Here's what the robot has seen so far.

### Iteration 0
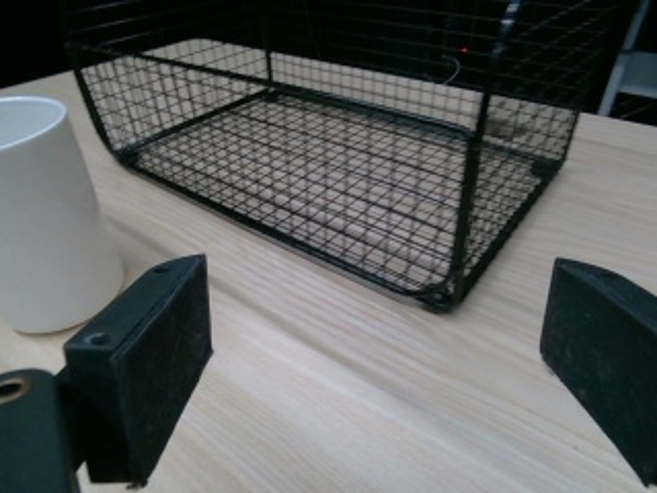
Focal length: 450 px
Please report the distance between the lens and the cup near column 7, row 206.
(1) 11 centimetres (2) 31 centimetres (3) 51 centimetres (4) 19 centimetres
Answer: 4

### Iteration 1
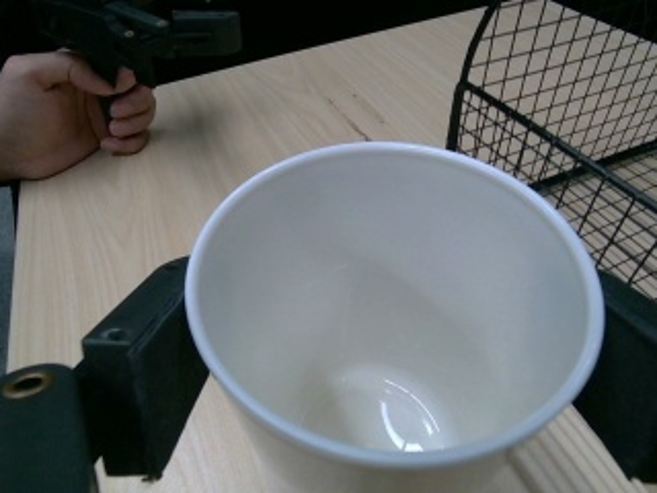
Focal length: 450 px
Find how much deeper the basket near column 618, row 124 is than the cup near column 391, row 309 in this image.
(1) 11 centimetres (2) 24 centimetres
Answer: 2
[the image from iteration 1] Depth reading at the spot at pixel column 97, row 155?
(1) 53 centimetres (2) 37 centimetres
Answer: 2
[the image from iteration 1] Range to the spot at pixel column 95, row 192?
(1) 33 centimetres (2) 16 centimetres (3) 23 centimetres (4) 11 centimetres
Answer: 1
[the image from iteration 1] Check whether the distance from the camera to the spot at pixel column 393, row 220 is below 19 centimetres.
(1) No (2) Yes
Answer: 2
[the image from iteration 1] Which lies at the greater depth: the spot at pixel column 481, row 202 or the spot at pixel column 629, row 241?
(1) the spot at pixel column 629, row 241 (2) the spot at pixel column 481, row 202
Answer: 1
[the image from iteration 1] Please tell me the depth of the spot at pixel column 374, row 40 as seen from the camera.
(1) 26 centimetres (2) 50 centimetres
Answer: 2
